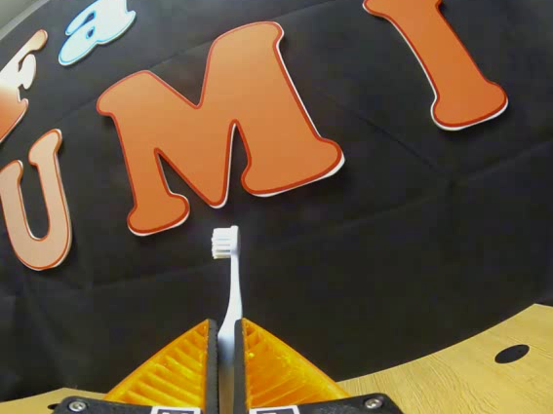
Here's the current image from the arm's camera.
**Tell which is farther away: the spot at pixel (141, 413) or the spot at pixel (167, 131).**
spot at pixel (167, 131)

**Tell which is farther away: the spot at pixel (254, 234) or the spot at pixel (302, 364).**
spot at pixel (254, 234)

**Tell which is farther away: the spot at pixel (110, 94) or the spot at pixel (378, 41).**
spot at pixel (110, 94)

